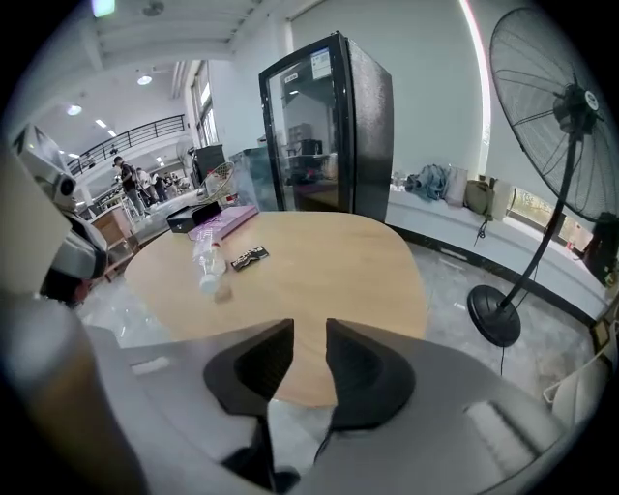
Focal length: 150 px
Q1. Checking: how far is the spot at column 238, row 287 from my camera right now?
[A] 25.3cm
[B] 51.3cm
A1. [A]

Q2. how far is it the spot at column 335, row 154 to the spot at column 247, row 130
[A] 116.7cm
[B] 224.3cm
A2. [B]

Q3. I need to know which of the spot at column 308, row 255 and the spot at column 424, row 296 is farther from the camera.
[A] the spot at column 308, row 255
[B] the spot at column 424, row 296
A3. [A]

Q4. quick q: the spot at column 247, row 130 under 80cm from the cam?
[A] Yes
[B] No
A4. [B]

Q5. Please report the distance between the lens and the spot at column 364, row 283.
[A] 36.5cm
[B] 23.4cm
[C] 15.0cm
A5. [B]

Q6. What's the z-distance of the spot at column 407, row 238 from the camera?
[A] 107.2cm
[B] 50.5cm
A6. [A]

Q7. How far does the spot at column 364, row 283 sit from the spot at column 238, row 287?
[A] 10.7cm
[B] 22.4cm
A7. [B]

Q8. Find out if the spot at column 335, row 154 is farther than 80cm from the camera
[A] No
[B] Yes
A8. [A]

